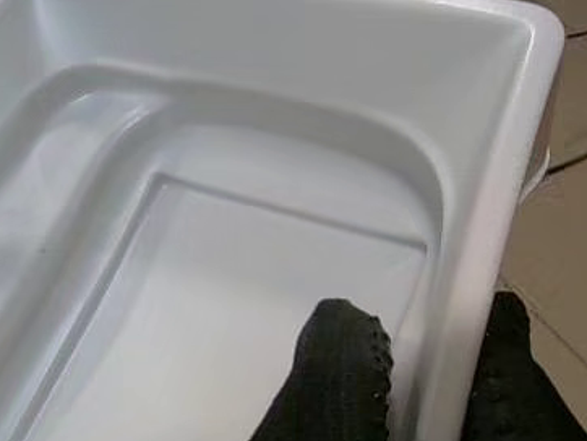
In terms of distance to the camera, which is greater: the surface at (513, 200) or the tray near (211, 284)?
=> The tray near (211, 284) is the farther one.
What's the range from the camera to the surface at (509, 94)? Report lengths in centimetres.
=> Somewhere near 9.4cm.
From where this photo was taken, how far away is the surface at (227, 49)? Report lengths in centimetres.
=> The surface at (227, 49) sits about 12.4cm away.
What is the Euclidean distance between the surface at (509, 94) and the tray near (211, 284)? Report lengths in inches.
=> About 2.7in, straight-line.
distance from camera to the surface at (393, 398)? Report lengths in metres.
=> Estimated at 0.096m.
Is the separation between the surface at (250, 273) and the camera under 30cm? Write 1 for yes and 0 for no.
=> 1
